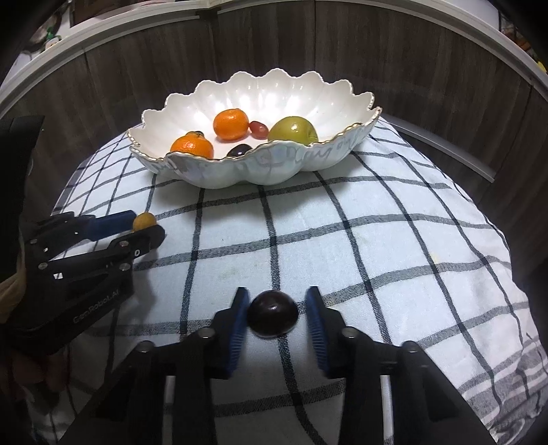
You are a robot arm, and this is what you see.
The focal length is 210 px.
* **which nearer the small brown speckled fruit located at [144, 221] or the white scalloped bowl located at [343, 99]:** small brown speckled fruit
* **the checked cloth located at [394, 240] distance from viewpoint (inches):** 5.9
* **the dark round plum located at [272, 319] vs point [235, 112] farther:** point [235, 112]
* **distance from camera to point [111, 133] (inches):** 15.7
